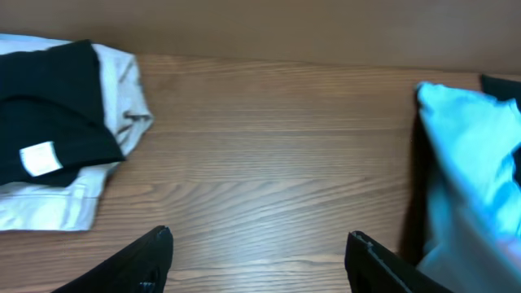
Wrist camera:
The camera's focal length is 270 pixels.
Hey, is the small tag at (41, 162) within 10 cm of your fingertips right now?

No

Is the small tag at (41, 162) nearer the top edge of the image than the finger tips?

Yes

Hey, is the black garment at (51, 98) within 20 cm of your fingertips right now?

No

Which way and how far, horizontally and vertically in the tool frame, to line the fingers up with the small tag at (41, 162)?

23.3 cm to the left and 6.4 cm down

